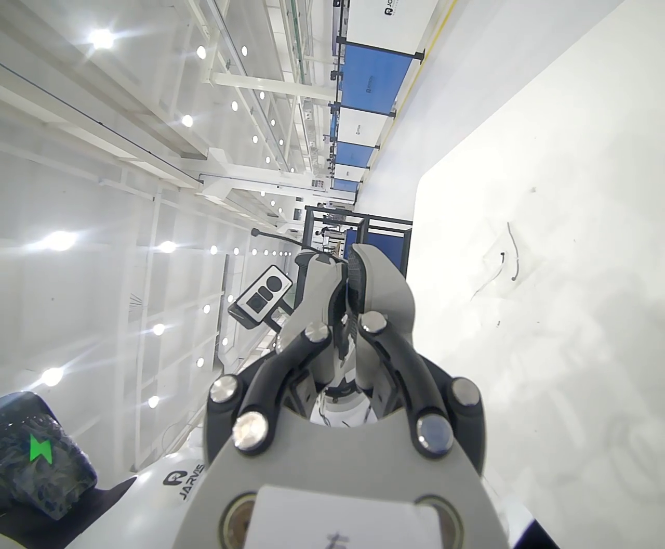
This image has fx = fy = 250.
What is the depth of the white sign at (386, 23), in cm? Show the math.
Actual size ≈ 94.8 cm
Opposite edges: (348, 20), (426, 27)
Size in the image = √((426 − 348)² + (27 − 20)²) = 78 px
Distance = focal length × actual size / size in the image = 250 × 94.8 / 78 = 303.8 cm
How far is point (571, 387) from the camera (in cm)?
26.0
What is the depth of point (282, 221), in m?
6.245
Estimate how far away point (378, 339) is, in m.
0.083
